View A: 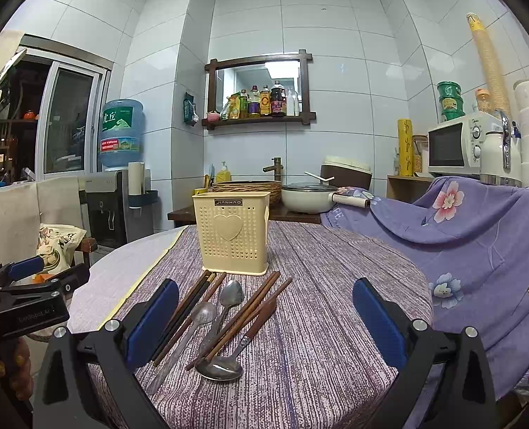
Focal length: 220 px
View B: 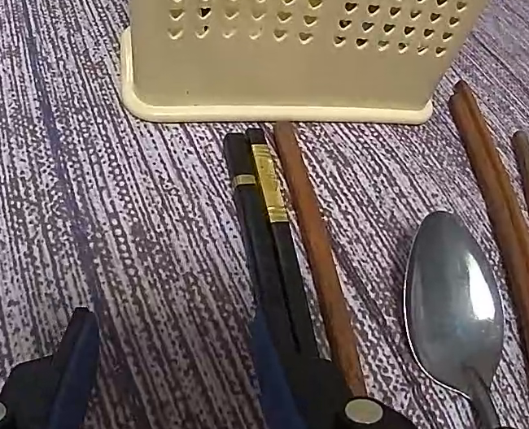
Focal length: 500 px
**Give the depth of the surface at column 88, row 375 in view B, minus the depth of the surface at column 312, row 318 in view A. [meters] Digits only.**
-0.166

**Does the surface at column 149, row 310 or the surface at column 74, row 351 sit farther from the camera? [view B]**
surface at column 149, row 310

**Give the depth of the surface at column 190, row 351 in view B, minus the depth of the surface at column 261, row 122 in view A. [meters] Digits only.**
-1.210

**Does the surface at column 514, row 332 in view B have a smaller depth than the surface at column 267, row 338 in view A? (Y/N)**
Y

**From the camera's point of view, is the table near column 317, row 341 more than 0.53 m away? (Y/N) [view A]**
N

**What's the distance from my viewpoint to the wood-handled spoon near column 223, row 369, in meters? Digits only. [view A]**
0.162

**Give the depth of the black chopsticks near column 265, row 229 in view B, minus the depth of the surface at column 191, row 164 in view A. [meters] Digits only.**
-1.158

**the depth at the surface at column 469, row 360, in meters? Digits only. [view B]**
0.137

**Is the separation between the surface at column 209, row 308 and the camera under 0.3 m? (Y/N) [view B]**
Y

